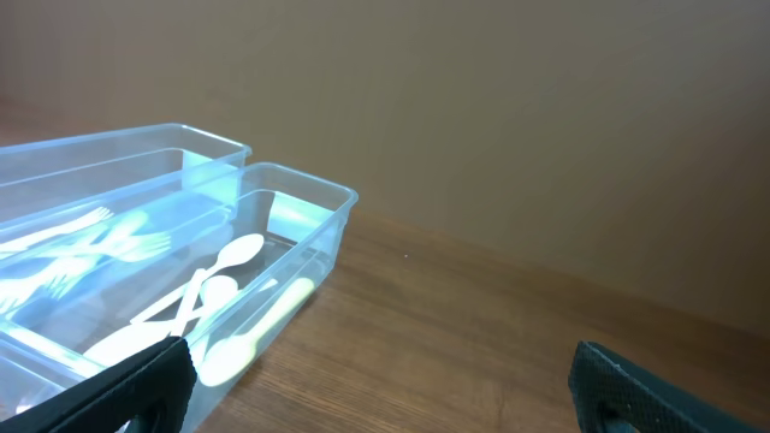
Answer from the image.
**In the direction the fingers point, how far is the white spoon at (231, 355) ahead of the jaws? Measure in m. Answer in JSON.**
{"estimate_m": 0.135}

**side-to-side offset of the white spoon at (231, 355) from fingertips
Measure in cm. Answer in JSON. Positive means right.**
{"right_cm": -10.6}

